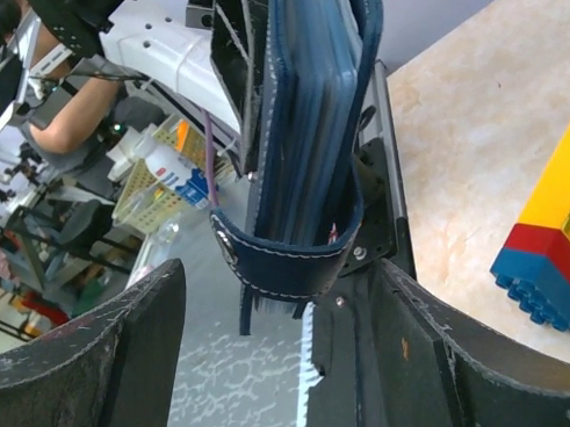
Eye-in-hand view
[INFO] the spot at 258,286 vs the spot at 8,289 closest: The spot at 258,286
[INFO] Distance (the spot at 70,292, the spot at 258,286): 152.8 inches
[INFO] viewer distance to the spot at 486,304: 15.1 inches
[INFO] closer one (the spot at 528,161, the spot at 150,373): The spot at 150,373
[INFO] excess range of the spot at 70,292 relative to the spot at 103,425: 140.4 inches
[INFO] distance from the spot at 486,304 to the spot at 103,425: 14.0 inches
